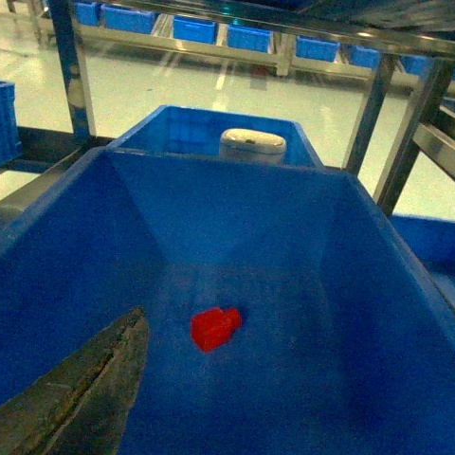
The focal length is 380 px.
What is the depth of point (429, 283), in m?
0.323
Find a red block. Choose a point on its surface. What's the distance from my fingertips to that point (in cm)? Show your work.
Where the fingertips would meet: pixel (306, 319), depth ≈ 10.1 cm
Red block: pixel (215, 328), depth ≈ 43.7 cm
Ahead = object depth − fingertip depth = 43.7 − 10.1 = 33.6 cm
Right of the fingertips ≈ -7.5 cm
Down from the fingertips ≈ 8.6 cm
Total distance = √(ahead² + right² + down²) = √(33.6² + (-7.5)² + 8.6²) = 35.5 cm
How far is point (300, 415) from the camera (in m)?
0.391
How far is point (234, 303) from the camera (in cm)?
52.5
